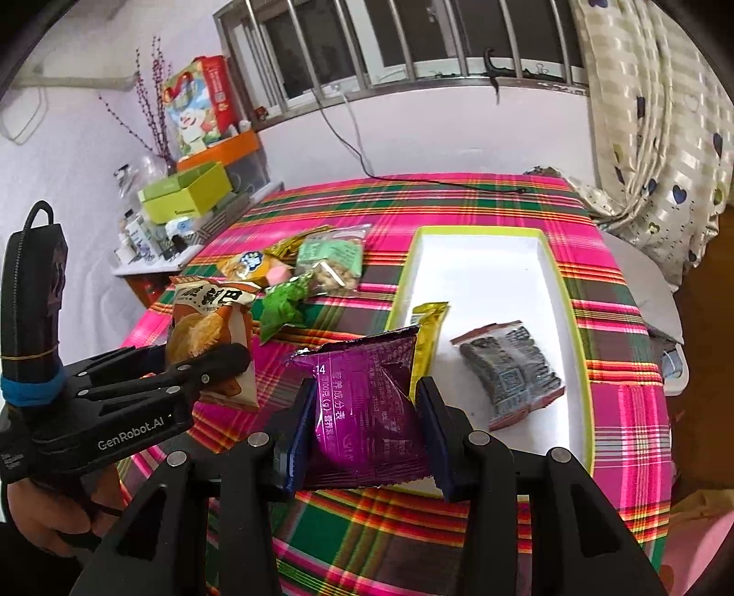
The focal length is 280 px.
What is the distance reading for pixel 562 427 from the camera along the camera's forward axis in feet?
0.506

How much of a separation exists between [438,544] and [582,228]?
429mm

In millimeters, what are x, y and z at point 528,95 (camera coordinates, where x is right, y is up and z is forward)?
(400, 534, 452)

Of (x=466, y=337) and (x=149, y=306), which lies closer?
(x=466, y=337)

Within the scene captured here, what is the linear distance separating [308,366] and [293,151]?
0.909 metres

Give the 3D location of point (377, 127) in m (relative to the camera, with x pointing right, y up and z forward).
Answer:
(0.031, 0.517, 0.668)

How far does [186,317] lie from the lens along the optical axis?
0.147 meters

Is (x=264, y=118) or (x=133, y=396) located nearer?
(x=133, y=396)

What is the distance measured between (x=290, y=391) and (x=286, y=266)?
161 mm

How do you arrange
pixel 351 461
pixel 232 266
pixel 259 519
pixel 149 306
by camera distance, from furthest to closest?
pixel 149 306
pixel 232 266
pixel 351 461
pixel 259 519

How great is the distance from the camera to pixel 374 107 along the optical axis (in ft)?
2.054

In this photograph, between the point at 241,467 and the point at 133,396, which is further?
the point at 133,396

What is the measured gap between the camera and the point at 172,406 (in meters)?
0.092

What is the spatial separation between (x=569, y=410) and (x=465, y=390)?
0.085 m

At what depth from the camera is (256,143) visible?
0.771 meters

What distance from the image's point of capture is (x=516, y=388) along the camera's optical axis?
6.35 inches

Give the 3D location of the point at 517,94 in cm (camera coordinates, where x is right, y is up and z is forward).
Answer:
(37.2, 53.7, 46.4)

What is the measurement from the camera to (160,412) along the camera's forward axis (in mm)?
86

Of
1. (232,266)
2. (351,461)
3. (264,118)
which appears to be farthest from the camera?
(264,118)

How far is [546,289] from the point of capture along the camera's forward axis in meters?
0.250

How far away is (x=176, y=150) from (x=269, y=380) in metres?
1.053

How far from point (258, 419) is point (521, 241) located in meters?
0.338

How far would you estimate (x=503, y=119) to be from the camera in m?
0.528
